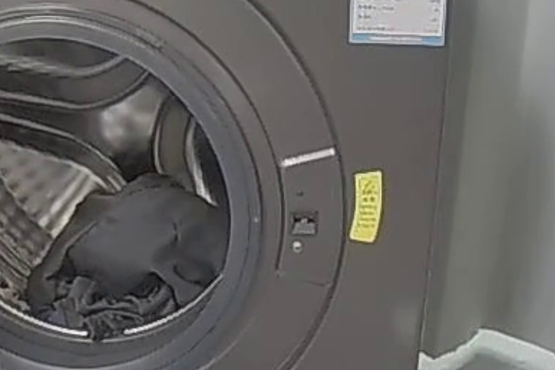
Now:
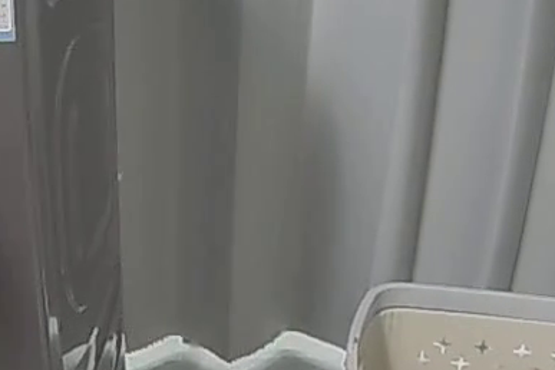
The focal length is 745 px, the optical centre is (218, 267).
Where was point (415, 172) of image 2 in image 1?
out of view
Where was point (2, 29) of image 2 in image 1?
[432, 33]
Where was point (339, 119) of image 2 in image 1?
[552, 125]
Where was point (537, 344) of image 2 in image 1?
out of view
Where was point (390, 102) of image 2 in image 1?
out of view
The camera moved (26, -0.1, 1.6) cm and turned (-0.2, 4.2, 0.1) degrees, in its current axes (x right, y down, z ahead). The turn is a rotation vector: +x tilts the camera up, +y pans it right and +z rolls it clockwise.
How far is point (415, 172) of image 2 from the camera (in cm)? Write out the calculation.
In image 1: out of view, so can't triangulate
Depth ≈ 114.5 cm
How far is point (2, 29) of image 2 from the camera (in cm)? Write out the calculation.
In image 1: (432, 33)
Lens distortion: too large to triangulate
Depth ≈ 49.0 cm
